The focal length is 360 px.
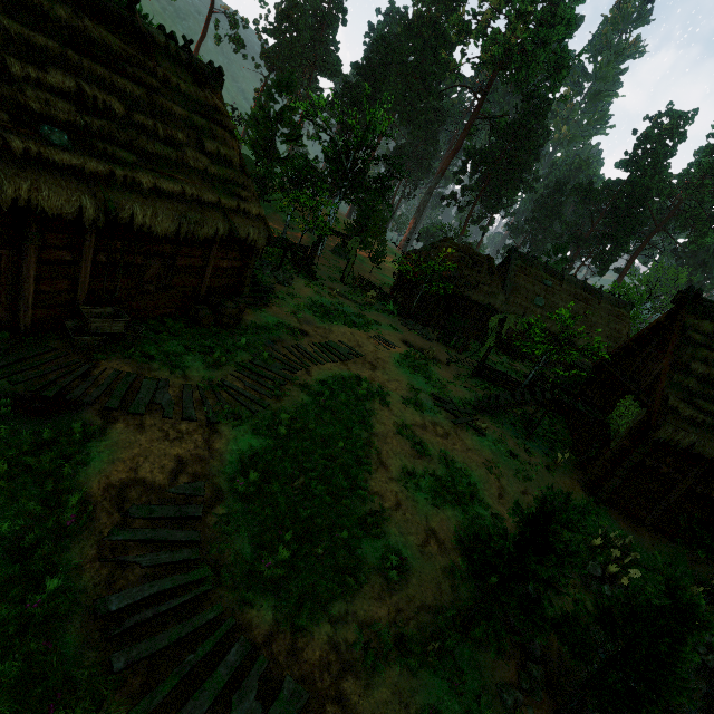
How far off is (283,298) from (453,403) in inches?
383

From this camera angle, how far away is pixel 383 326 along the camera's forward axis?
21.8 meters

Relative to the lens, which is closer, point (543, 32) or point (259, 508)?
point (259, 508)

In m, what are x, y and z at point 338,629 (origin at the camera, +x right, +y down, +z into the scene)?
(-0.32, 4.67, 6.11)

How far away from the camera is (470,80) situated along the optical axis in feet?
234

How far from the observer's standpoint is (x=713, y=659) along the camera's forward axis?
9547 mm

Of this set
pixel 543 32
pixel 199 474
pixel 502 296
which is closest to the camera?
pixel 199 474

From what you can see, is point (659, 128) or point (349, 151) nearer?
point (349, 151)

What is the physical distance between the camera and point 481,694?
6.22m

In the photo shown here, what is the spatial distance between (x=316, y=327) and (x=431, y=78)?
196ft

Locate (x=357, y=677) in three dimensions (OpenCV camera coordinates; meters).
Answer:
(0.01, 5.07, 5.64)

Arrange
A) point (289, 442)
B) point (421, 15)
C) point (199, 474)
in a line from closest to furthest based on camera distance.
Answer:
point (199, 474), point (289, 442), point (421, 15)

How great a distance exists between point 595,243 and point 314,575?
73231mm

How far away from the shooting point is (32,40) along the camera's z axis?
7559 millimetres

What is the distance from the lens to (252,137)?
3703 cm

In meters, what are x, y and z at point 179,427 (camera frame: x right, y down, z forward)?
(-3.93, 1.56, 7.88)

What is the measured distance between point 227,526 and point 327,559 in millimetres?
2075

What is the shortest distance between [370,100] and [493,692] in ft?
214

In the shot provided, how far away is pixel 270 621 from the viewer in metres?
5.79

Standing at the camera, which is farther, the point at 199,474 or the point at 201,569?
the point at 199,474

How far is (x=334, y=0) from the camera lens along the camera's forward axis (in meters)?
55.1

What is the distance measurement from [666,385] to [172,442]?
15383 millimetres

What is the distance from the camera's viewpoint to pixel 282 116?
1390 inches
